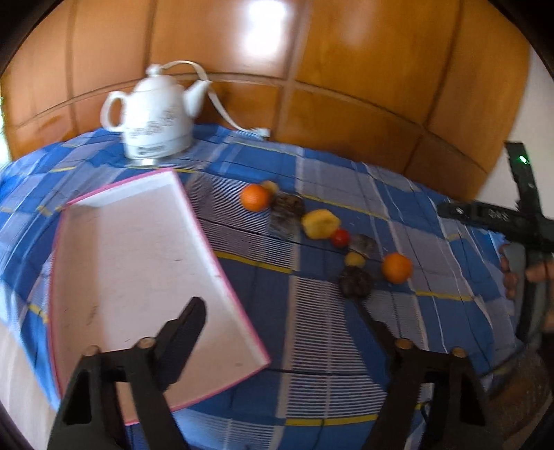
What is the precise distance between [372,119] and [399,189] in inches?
7.52

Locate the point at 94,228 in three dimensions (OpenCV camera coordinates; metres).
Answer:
(-0.250, -0.017, 0.213)

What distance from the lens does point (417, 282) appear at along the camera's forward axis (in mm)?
259

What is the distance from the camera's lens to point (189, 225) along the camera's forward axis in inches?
9.71

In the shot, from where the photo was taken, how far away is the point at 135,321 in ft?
0.512

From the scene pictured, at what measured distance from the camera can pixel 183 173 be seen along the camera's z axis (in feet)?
1.061

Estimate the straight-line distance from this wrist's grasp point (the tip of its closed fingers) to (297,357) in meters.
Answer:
0.080

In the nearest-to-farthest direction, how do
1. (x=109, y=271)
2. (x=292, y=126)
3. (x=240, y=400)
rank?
(x=240, y=400) → (x=109, y=271) → (x=292, y=126)

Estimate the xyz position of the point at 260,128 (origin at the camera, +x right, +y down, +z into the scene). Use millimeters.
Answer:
(-36, -272, 462)

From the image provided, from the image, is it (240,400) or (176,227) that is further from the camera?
(176,227)

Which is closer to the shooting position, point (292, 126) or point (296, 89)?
point (296, 89)

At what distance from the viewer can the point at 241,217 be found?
279mm

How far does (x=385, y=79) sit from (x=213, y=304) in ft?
1.874

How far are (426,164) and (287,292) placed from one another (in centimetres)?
59.2

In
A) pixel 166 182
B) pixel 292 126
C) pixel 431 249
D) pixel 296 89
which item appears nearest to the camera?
pixel 166 182

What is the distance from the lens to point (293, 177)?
1.234 feet

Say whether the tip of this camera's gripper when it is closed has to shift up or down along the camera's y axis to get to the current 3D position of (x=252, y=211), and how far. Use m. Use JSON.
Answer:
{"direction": "up", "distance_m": 0.075}

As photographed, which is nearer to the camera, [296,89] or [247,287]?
[247,287]

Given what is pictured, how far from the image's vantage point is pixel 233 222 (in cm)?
27.0

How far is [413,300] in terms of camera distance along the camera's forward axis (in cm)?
23.5

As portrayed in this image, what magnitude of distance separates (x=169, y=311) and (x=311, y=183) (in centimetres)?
31.0

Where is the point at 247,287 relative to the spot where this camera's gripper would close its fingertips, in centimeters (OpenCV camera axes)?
(-2.8, 1.1, 7.9)

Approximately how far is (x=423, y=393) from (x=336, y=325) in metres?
0.144

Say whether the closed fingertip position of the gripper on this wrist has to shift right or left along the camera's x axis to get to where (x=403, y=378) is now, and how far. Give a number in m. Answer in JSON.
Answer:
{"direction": "right", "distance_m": 0.042}

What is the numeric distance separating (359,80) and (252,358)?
0.561m

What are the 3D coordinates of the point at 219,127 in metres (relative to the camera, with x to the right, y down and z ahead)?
(-0.146, -0.297, 0.482)

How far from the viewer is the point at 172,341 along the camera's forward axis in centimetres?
6.8
